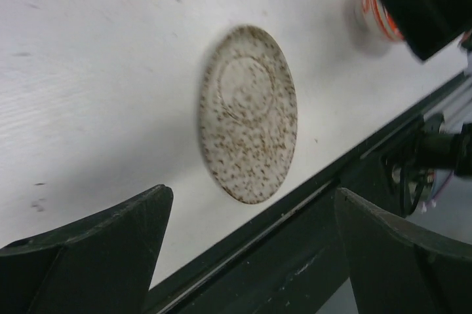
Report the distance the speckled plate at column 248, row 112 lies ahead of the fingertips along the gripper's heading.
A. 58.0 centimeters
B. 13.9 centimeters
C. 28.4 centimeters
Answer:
B. 13.9 centimeters
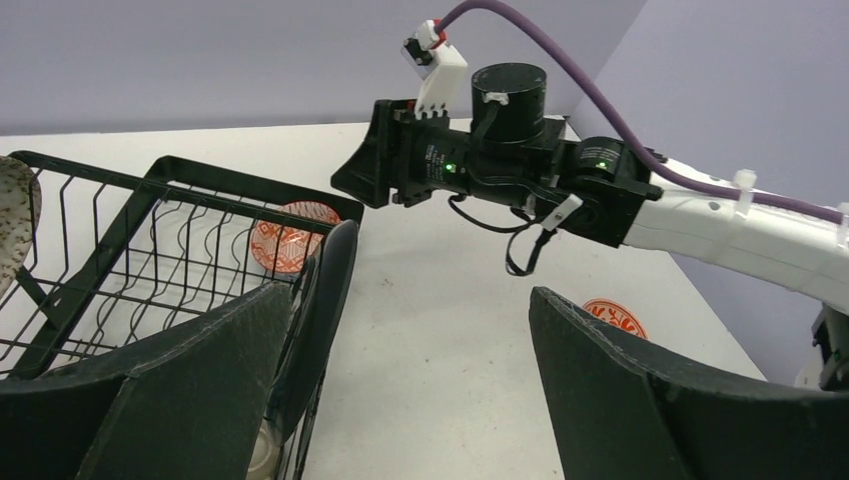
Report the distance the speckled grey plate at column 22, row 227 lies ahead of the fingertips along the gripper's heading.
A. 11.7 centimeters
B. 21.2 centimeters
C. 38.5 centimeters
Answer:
A. 11.7 centimeters
